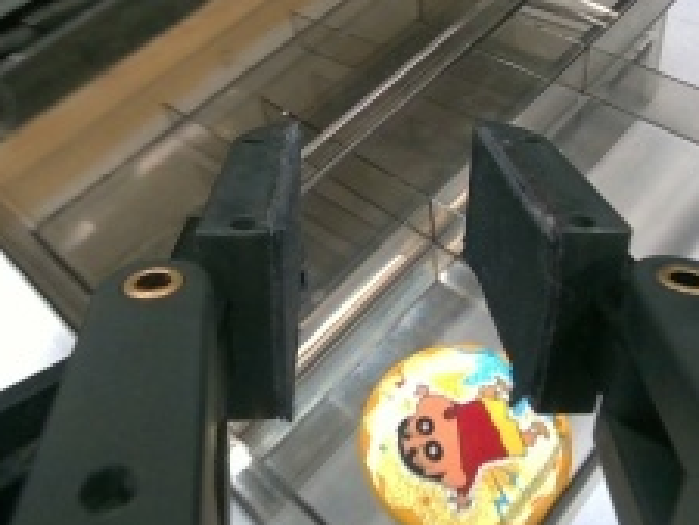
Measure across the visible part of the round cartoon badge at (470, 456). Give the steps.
Real span ≈ 4.3 cm
Endpoints: (387, 373), (536, 522)
Span in pixels = √((536 − 387)² + (522 − 373)²) = 211 px
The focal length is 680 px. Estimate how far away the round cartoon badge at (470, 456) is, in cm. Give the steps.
Distance = focal length × real span ÷ span in pixels = 680 × 4.3 ÷ 211 = 13.9 cm
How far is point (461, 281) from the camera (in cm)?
23.3
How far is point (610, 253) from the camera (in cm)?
8.2
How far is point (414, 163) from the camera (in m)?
0.186
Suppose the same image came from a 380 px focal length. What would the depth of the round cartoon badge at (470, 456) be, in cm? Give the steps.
Distance = focal length × real span ÷ span in pixels = 380 × 4.3 ÷ 211 = 7.7 cm
